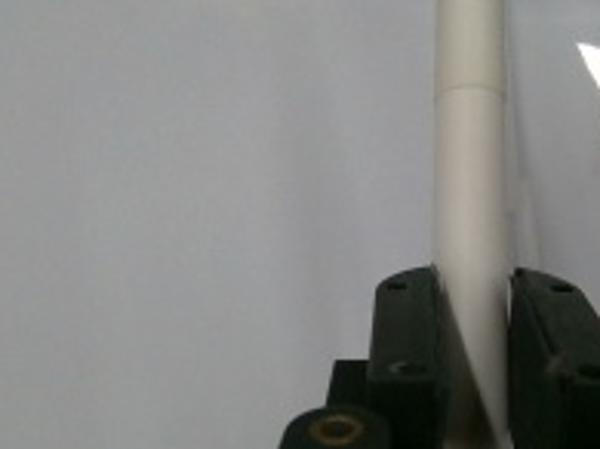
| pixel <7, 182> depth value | 19.5 cm |
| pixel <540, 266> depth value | 16.6 cm |
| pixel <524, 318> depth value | 8.2 cm |
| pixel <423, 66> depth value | 19.2 cm |
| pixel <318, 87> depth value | 19.4 cm |
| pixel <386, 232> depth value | 17.6 cm |
